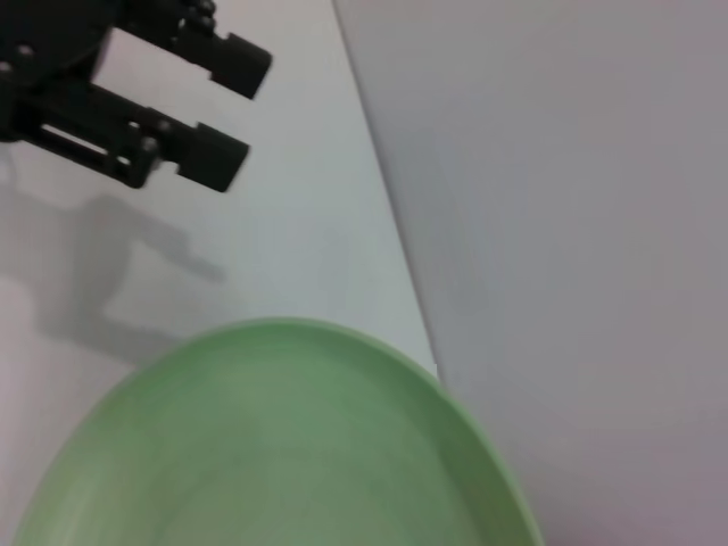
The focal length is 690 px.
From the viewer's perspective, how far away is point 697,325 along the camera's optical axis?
0.40 m

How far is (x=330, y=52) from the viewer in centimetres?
61.5

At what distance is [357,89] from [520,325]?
266 mm

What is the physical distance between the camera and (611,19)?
1.435ft

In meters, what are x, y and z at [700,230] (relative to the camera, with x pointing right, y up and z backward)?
(0.188, 0.025, -0.399)

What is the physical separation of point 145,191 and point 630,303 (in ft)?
1.02

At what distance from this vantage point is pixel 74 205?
0.40m

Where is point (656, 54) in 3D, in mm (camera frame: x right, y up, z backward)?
(170, 132, -415)

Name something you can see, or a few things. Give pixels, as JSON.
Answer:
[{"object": "plate", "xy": [286, 456]}]

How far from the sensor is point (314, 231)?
51.0 centimetres

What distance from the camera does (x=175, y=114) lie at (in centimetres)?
47.2

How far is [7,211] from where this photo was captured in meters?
0.37

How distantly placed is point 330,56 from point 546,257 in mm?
276

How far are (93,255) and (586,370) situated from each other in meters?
0.32

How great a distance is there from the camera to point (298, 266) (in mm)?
486

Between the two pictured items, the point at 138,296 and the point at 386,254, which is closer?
the point at 138,296
